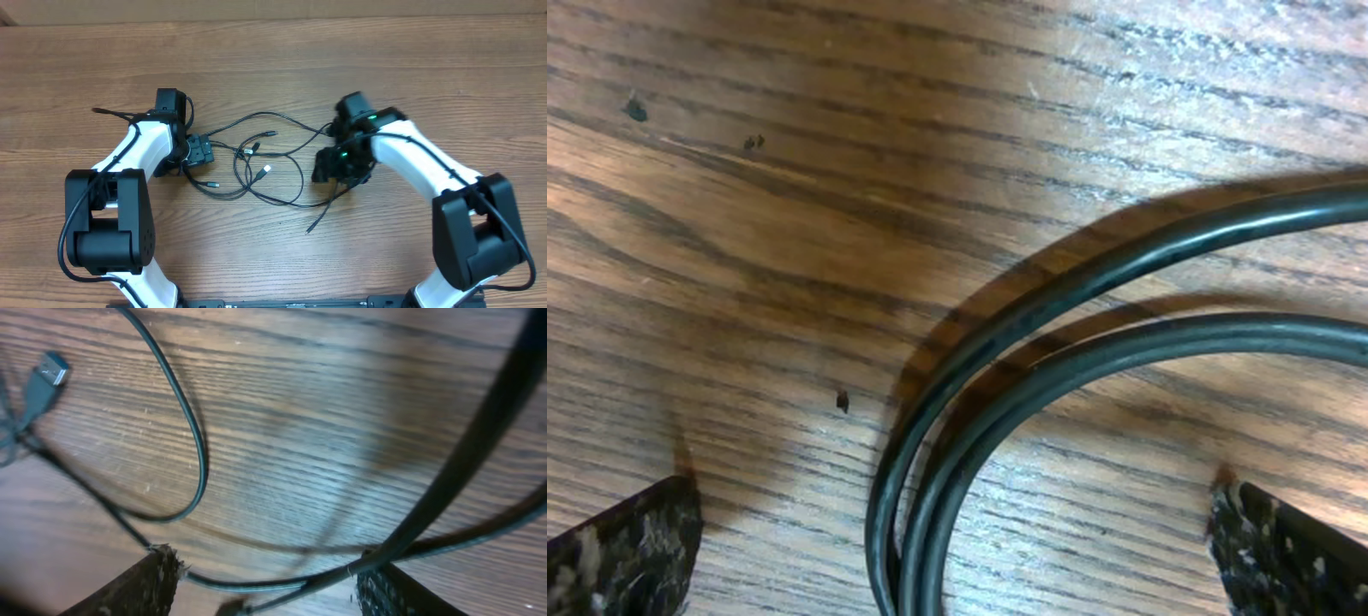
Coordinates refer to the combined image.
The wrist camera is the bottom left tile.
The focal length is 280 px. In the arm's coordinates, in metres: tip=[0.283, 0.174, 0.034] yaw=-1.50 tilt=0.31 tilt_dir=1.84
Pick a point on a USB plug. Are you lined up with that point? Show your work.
USB plug: at (47, 371)
Spot straight below the gripper: (299, 492)
Error right in the image ≈ -0.148 m
Error up in the image ≈ 0.047 m
Image right, in the arm's axes = (cos(yaw), sin(yaw)) = (cos(-1.50), sin(-1.50)) = (0.071, -0.997)
Image up, in the arm's axes = (-sin(yaw), cos(yaw)) = (0.997, 0.071)
Move = error right × image right + error up × image up = -0.148 × (0.071, -0.997) + 0.047 × (0.997, 0.071) = (0.036, 0.151) m
Target = tip + move = (0.283, 0.174) + (0.036, 0.151) = (0.319, 0.325) m
Length of the move = √(0.036² + 0.151²) = 0.155 m
Lined up (within 0.02 m)? 0.155 ≥ 0.02, so no
